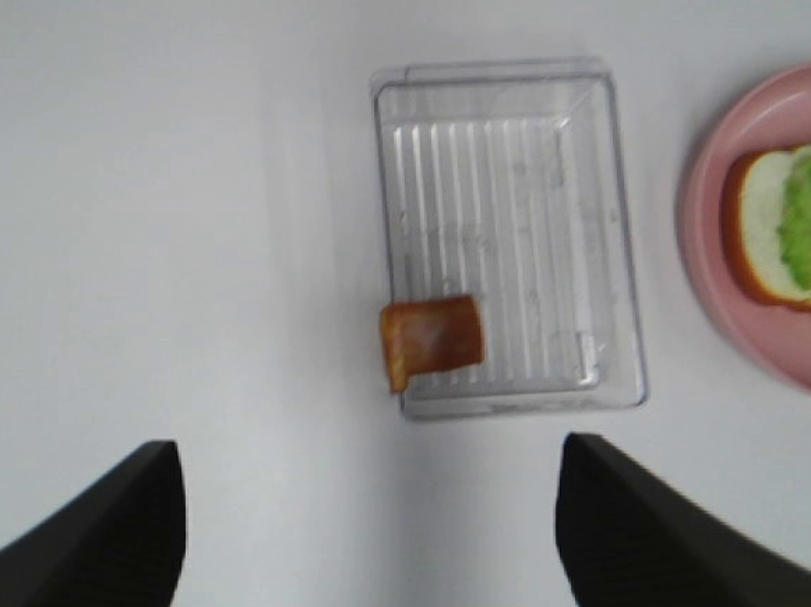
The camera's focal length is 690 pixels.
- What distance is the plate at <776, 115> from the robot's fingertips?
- 16.6 in
